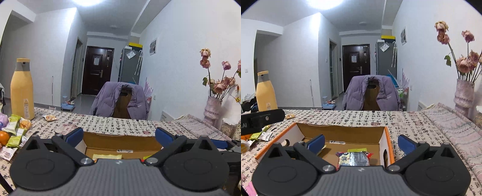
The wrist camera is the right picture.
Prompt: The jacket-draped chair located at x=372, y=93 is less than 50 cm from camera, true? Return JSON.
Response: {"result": false}

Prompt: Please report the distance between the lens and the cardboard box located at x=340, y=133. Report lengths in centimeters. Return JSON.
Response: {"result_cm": 36.2}

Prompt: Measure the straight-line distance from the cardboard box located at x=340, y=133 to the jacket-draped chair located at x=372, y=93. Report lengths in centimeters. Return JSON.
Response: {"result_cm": 89.8}

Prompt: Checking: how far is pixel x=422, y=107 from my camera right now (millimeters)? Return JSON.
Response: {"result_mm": 1288}

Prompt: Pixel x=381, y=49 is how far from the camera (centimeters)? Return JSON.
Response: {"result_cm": 266.8}

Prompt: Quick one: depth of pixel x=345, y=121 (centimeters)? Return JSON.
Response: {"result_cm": 53.8}

